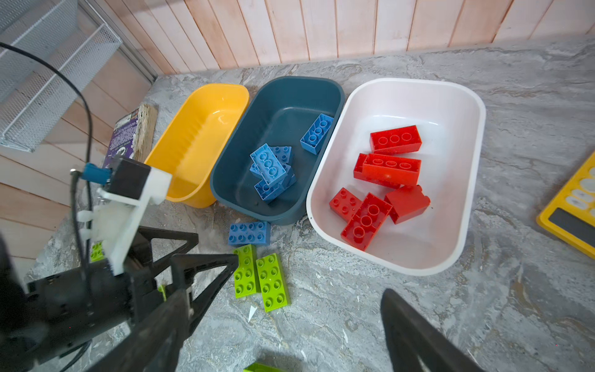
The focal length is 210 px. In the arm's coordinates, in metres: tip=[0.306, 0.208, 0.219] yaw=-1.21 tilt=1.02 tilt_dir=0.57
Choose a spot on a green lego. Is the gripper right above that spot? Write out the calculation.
Green lego: pixel (271, 275)
Going straight down, the gripper lands at: (332, 306)
Gap right in the picture ≈ -0.076 m
Gap up in the picture ≈ 0.035 m
Picture right, in the arm's axes = (cos(yaw), sin(yaw)) = (cos(-1.21), sin(-1.21)) = (0.353, -0.936)
Picture up, in the arm's axes = (-sin(yaw), cos(yaw)) = (0.936, 0.353)
Move = gap right * picture right + gap up * picture up = -0.076 * (0.353, -0.936) + 0.035 * (0.936, 0.353) = (0.006, 0.083) m
Target = tip + move = (0.306, 0.208) + (0.006, 0.083) = (0.312, 0.291) m
Distance to move = sqrt(0.006^2 + 0.083^2) = 0.083 m
Lined up (within 0.02 m)? 0.083 >= 0.02, so no
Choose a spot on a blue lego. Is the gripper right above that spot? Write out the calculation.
Blue lego: pixel (310, 141)
Going straight down, the gripper lands at: (332, 306)
Gap right in the picture ≈ -0.004 m
Gap up in the picture ≈ 0.229 m
Picture right, in the arm's axes = (cos(yaw), sin(yaw)) = (cos(-1.21), sin(-1.21)) = (0.353, -0.936)
Picture up, in the arm's axes = (-sin(yaw), cos(yaw)) = (0.936, 0.353)
Move = gap right * picture right + gap up * picture up = -0.004 * (0.353, -0.936) + 0.229 * (0.936, 0.353) = (0.213, 0.085) m
Target = tip + move = (0.306, 0.208) + (0.213, 0.085) = (0.519, 0.293) m
Distance to move = sqrt(0.213^2 + 0.085^2) = 0.229 m
Lined up (within 0.02 m)? 0.229 >= 0.02, so no
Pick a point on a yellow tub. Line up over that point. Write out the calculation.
Yellow tub: pixel (189, 148)
Going straight down, the gripper lands at: (332, 306)
Gap right in the picture ≈ -0.278 m
Gap up in the picture ≈ 0.293 m
Picture right, in the arm's axes = (cos(yaw), sin(yaw)) = (cos(-1.21), sin(-1.21)) = (0.353, -0.936)
Picture up, in the arm's axes = (-sin(yaw), cos(yaw)) = (0.936, 0.353)
Move = gap right * picture right + gap up * picture up = -0.278 * (0.353, -0.936) + 0.293 * (0.936, 0.353) = (0.176, 0.364) m
Target = tip + move = (0.306, 0.208) + (0.176, 0.364) = (0.482, 0.572) m
Distance to move = sqrt(0.176^2 + 0.364^2) = 0.404 m
Lined up before the move (within 0.02 m)? 0.404 >= 0.02, so no
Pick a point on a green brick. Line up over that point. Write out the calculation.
Green brick: pixel (246, 283)
Going straight down, the gripper lands at: (332, 306)
Gap right in the picture ≈ -0.112 m
Gap up in the picture ≈ 0.027 m
Picture right, in the arm's axes = (cos(yaw), sin(yaw)) = (cos(-1.21), sin(-1.21)) = (0.353, -0.936)
Picture up, in the arm's axes = (-sin(yaw), cos(yaw)) = (0.936, 0.353)
Move = gap right * picture right + gap up * picture up = -0.112 * (0.353, -0.936) + 0.027 * (0.936, 0.353) = (-0.014, 0.114) m
Target = tip + move = (0.306, 0.208) + (-0.014, 0.114) = (0.292, 0.322) m
Distance to move = sqrt((-0.014)^2 + 0.114^2) = 0.115 m
Lined up before the move (within 0.02 m)? 0.115 >= 0.02, so no
